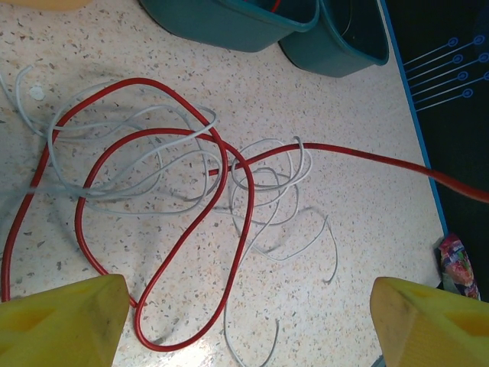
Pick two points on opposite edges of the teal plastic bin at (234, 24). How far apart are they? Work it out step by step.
Physical size ≈ 12.5 cm
Opposite edges: (162, 25), (313, 25)
Size in the image = 313 - 162 = 151 px
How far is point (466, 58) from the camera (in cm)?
59.0
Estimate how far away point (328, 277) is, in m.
0.302
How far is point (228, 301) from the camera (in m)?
0.216
